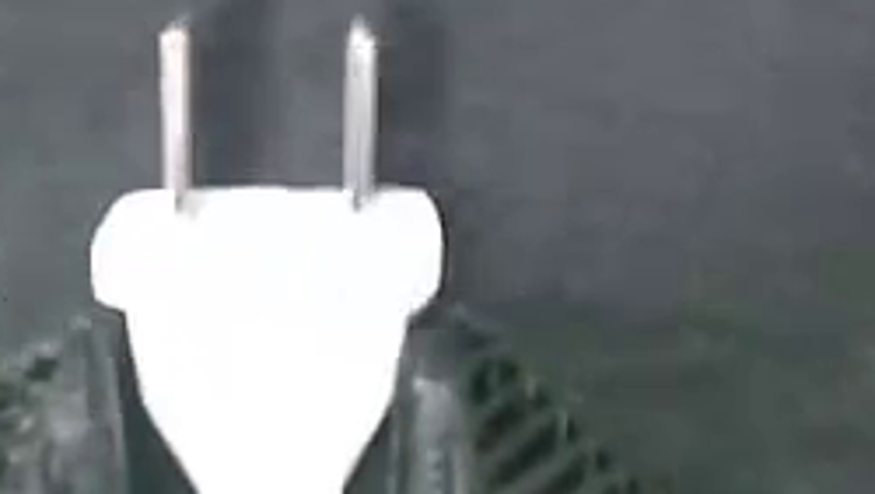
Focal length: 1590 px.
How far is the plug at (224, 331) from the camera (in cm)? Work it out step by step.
Physical span ≈ 2.3 cm
Edge pixels: (96, 293), (394, 382)
Span in the image = √((394 - 96)² + (382 - 293)²) = 311 px
Distance = focal length × physical span / span in the image = 1590 × 2.3 / 311 = 11.8 cm
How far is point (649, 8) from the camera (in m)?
0.117
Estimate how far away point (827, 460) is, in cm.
12.7
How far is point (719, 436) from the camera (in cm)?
12.6
